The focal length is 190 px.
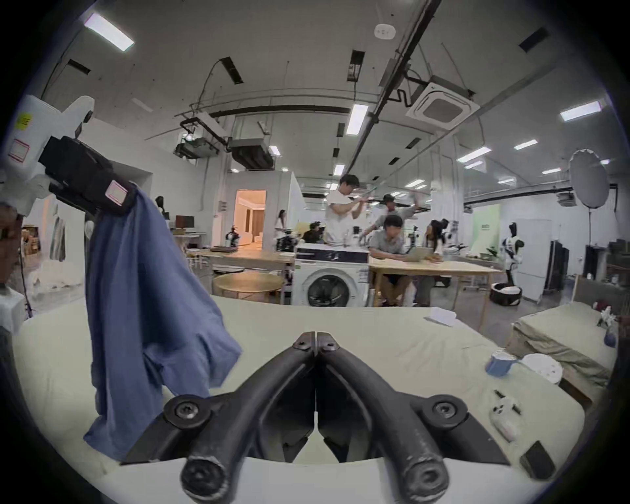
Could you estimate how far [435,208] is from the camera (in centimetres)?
566.3

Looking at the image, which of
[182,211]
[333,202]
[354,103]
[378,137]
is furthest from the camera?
[378,137]

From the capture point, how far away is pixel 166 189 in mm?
3929

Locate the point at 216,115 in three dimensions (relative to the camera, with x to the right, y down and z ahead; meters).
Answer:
(-2.357, -3.264, 3.268)

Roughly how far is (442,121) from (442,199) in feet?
12.038

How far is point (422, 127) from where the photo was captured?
5.005 metres

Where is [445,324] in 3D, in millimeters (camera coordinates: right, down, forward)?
(635, 350, 722)

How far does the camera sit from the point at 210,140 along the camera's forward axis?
465.1cm

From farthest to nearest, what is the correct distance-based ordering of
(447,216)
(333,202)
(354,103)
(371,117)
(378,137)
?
(378,137), (447,216), (371,117), (354,103), (333,202)

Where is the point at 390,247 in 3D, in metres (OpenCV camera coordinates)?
(0.941, -0.061, 2.191)

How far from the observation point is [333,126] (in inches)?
238.98

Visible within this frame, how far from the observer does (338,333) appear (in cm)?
68.5

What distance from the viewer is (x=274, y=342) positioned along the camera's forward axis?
0.583m

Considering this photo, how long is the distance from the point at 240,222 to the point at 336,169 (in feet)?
13.785

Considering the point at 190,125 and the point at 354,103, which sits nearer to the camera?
the point at 354,103

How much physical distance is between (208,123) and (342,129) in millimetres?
4998

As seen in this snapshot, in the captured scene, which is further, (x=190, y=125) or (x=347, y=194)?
(x=190, y=125)

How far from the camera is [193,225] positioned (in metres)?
4.912

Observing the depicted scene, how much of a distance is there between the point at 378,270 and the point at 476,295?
3.300 m

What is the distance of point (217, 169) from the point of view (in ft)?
17.386

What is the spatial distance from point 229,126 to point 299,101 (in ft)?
8.023

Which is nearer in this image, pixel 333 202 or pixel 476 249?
pixel 333 202

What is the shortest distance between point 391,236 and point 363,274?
3.212 ft
